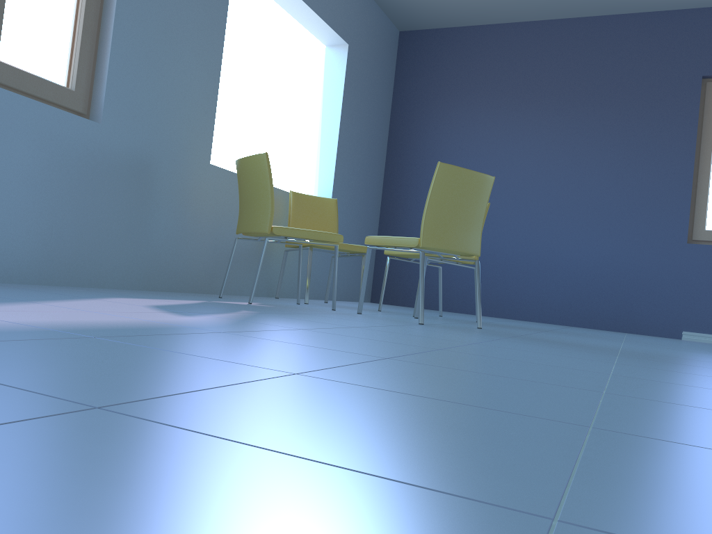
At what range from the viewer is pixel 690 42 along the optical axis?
4661mm

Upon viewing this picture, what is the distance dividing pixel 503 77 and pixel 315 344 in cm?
451

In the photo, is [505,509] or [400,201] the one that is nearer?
[505,509]

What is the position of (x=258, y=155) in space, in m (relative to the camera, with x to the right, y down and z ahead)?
(-0.45, -0.52, 2.86)

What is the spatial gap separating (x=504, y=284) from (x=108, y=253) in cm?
330

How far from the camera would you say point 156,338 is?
3.64 feet

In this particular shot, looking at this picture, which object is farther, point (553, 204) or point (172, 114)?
point (553, 204)

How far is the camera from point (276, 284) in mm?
4093

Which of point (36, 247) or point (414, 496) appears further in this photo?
point (36, 247)

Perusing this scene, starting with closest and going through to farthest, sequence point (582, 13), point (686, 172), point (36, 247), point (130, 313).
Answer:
point (130, 313)
point (36, 247)
point (686, 172)
point (582, 13)

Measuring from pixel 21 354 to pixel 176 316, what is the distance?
0.89 m

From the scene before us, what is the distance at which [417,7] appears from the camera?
514 centimetres

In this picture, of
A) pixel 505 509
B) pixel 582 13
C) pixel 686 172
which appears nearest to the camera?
pixel 505 509

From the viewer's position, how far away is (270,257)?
13.1ft

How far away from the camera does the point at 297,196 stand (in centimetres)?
395

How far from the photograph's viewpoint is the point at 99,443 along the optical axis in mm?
438

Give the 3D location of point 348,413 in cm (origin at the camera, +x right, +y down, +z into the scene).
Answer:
(-1, 15, 64)

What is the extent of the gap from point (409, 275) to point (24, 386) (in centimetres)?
491

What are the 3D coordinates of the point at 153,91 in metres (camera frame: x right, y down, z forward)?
(-0.97, -0.84, 2.94)

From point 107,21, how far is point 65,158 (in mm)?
666

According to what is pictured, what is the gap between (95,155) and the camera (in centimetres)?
266

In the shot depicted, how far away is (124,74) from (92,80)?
14 cm

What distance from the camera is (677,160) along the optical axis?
464 cm
